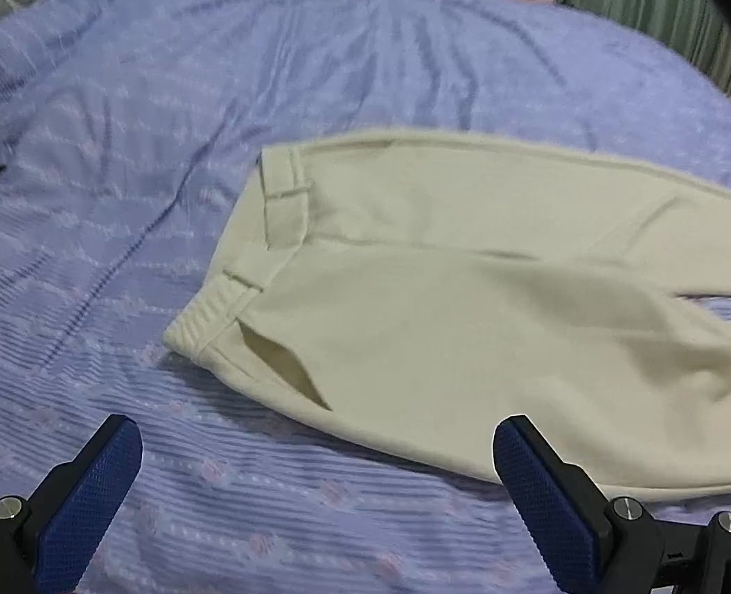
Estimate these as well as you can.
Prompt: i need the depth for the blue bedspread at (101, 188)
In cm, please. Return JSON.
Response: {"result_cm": 46.7}

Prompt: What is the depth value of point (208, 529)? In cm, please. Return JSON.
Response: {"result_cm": 25.3}

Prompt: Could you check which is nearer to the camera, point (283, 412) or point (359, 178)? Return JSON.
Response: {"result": "point (283, 412)"}

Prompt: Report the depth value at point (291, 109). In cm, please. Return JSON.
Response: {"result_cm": 57.6}

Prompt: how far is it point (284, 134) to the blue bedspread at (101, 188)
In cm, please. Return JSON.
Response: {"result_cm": 25.6}

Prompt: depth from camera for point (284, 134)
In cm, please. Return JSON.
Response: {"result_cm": 53.6}

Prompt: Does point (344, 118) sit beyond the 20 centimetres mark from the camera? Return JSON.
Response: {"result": true}

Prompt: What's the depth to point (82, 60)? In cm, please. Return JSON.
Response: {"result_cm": 51.1}

